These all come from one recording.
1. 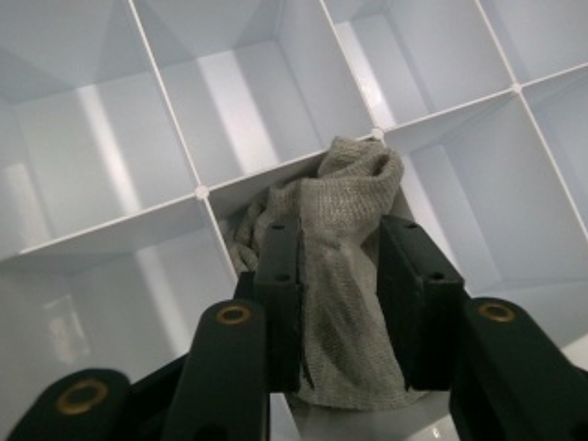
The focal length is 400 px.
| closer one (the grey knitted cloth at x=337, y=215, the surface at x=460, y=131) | the grey knitted cloth at x=337, y=215 |
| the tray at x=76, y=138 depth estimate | 6.5 in |
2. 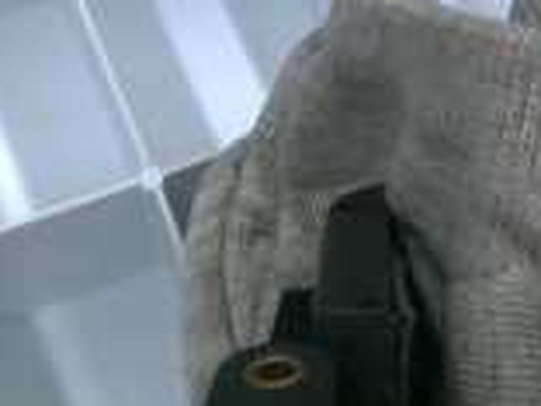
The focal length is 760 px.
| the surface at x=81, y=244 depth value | 5.8 in |
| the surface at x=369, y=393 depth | 2.7 in |
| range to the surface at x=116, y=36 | 7.7 in |
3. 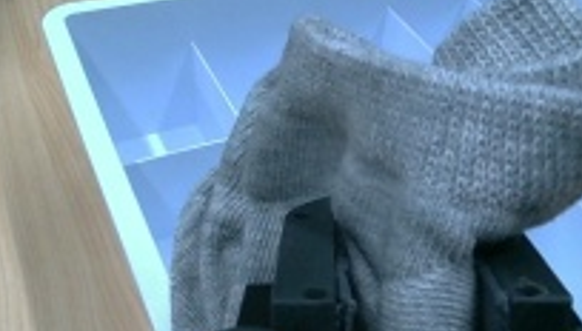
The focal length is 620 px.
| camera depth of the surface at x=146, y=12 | 11.8 in |
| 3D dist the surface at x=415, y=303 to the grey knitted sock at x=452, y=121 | 0.9 in |
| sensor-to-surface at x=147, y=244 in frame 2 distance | 6.4 in |
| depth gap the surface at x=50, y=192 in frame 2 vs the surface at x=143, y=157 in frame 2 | 2.2 in |
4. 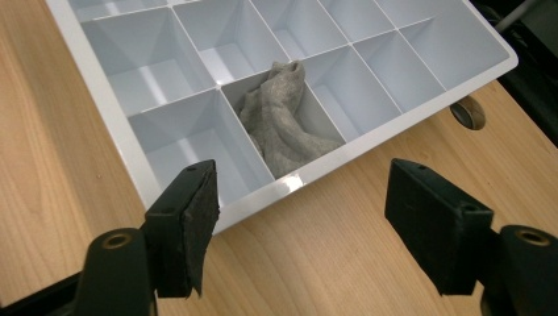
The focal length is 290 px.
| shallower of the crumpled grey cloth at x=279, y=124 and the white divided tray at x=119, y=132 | the white divided tray |
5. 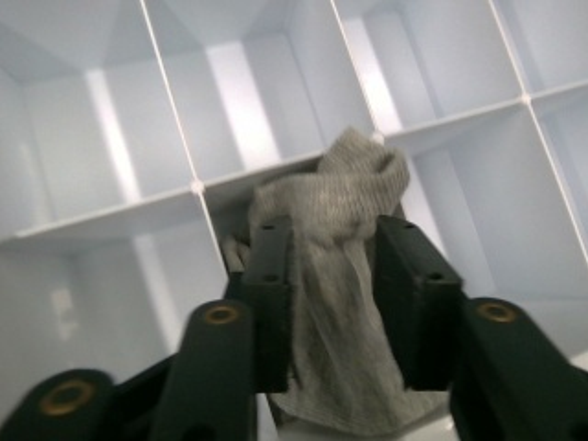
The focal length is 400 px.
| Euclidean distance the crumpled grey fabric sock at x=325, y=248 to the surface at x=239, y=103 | 3.9 in |
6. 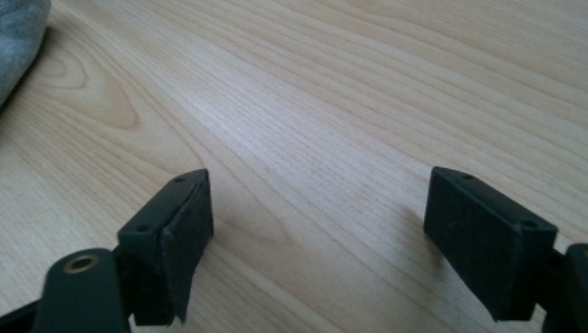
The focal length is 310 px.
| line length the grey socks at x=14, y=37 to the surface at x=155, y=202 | 5.2 in |
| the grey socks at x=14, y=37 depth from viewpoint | 5.4 in |
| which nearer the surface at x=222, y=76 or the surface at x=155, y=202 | the surface at x=155, y=202 |
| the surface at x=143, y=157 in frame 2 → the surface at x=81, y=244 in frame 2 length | 1.1 in |
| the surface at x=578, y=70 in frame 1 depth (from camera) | 6.1 in |
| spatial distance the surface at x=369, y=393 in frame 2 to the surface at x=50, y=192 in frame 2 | 5.1 in |
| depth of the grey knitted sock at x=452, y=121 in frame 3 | 2.9 in |
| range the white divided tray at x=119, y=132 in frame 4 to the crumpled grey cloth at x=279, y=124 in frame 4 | 3.8 in |
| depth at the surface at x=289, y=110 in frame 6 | 5.2 in |
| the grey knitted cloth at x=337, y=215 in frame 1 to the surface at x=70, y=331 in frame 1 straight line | 4.1 in |
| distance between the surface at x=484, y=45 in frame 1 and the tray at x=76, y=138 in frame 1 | 6.6 in |
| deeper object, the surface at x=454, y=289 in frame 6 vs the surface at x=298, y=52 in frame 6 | the surface at x=298, y=52 in frame 6 |
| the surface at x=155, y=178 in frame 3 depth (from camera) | 10.6 in |
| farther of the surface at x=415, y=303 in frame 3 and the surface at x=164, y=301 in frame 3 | the surface at x=164, y=301 in frame 3 |
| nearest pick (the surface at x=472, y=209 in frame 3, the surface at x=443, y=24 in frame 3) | the surface at x=472, y=209 in frame 3 |
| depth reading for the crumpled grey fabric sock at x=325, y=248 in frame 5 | 4.1 in |
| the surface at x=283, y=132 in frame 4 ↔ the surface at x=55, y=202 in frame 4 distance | 6.1 in |
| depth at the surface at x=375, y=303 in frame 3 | 3.3 in |
